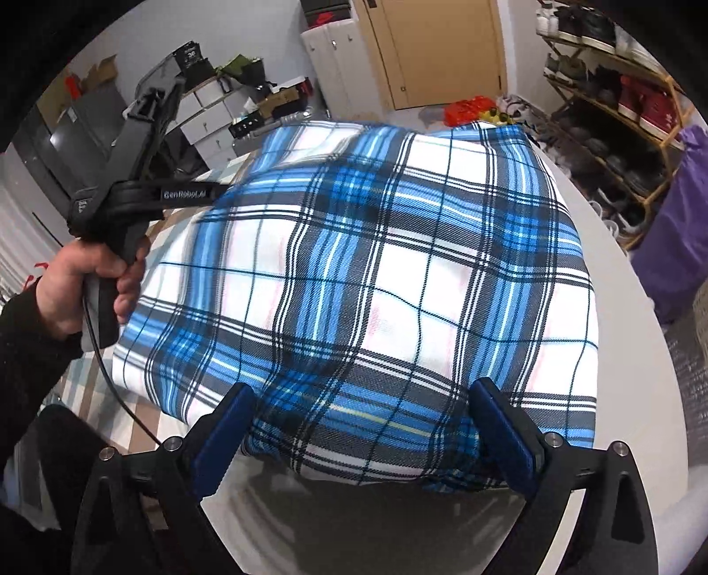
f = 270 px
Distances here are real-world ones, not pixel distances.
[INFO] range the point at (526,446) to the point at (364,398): 6.7 centimeters
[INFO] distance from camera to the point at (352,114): 121.5 centimeters
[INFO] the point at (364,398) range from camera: 10.9 centimeters
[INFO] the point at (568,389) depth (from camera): 9.5 centimeters
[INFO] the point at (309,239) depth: 13.1 centimeters
